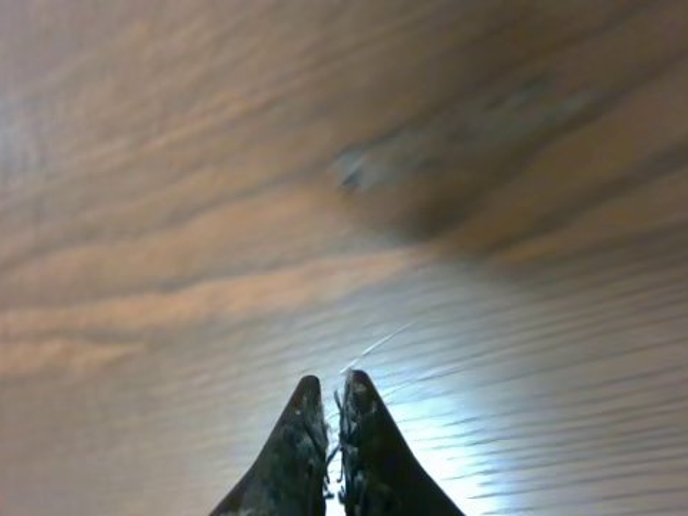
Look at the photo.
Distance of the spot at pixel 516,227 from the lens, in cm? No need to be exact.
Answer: Around 15 centimeters.
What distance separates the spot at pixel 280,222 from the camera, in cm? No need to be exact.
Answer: Close to 17 centimeters.
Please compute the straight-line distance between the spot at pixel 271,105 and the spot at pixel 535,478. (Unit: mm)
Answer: Around 158 millimeters.
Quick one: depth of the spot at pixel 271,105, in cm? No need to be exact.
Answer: Depth: 17 centimeters.
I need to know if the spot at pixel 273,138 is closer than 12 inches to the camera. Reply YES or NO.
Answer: YES.
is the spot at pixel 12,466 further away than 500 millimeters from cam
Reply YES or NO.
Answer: NO.
